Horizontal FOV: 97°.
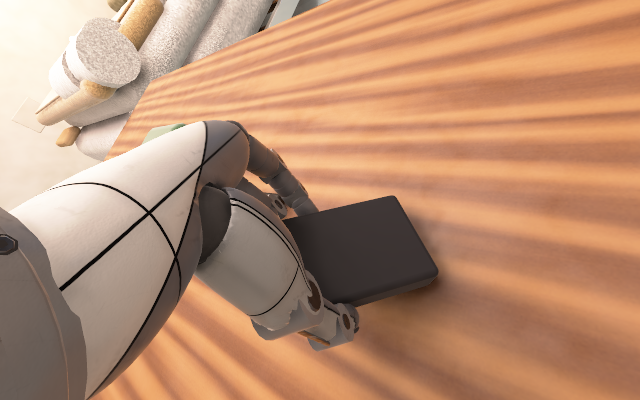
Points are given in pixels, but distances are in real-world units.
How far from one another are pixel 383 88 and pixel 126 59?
1.481 meters

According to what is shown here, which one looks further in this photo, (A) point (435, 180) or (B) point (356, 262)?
(A) point (435, 180)

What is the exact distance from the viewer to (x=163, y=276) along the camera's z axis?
0.061m

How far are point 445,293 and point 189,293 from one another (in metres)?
0.284

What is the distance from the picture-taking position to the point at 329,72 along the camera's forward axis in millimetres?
359

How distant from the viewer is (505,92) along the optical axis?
0.217 m

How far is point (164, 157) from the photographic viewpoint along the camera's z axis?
0.261ft

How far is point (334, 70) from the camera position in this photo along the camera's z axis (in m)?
0.355

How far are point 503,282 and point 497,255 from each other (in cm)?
1.6

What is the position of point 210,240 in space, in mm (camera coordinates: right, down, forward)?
(-31, 12, 81)

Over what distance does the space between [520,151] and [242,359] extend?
27.7cm

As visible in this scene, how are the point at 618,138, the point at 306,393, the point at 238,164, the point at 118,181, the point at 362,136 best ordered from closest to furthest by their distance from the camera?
1. the point at 118,181
2. the point at 238,164
3. the point at 618,138
4. the point at 306,393
5. the point at 362,136

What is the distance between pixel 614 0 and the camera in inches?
7.86

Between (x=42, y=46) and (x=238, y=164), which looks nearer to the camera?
(x=238, y=164)

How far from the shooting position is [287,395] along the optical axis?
0.215 meters

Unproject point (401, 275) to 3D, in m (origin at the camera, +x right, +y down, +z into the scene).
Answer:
(0.049, 0.045, 0.169)

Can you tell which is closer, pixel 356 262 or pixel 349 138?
pixel 356 262

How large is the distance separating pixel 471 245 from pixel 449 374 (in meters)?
0.079

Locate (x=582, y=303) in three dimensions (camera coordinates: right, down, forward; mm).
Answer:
(136, 54, 146)

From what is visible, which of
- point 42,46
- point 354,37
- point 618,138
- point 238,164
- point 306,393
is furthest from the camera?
point 42,46

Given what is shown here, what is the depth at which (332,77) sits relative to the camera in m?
0.351

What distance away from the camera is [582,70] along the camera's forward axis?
7.58 inches

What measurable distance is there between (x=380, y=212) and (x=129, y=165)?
0.155 metres
